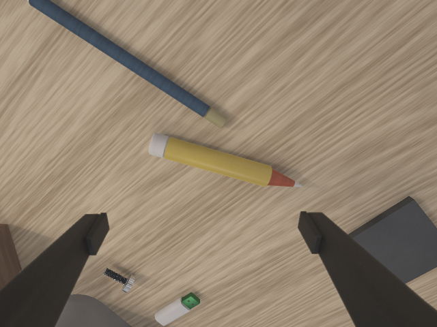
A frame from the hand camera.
1. Depth check: is the pen seen at (128,61) in front of the plug seen at (177,309) from the camera's point of view? Yes or no?
yes
2. Depth check: is the bolt seen at (121,279) in front of the marker seen at (217,161) from the camera's point of view? Yes or no?
no
3. Depth check: is the tile seen at (405,240) in front of the point at (118,109) from the camera's point of view? Yes or no?
no
4. Depth check: is the point at (244,235) in front of the point at (379,3) from the camera's point of view? Yes or no?
no
